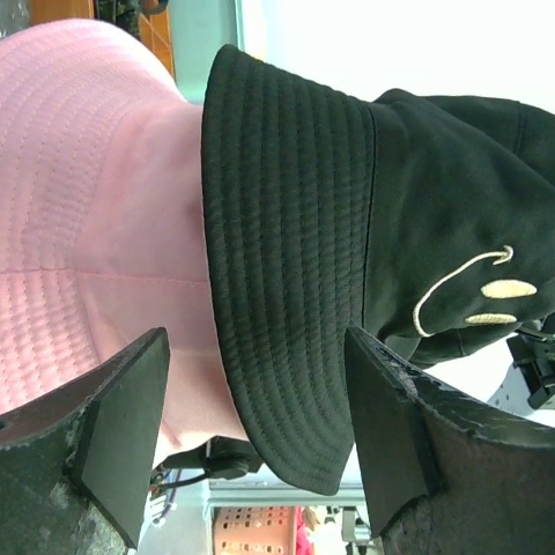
Input: Scanning the photo from the right edge inward, does the black brim show up earlier than the pink hat located at [35, 201]?
Options: no | yes
Output: yes
Input: If you packed items into a bag while scanning the picture left to right, would the black hat located at [437, 222] go in after the black brim?
Options: yes | no
Output: yes
Input: Is a leftward sweep from the image centre the one that risks meeting the pink hat located at [35, 201]?
Options: yes | no
Output: yes
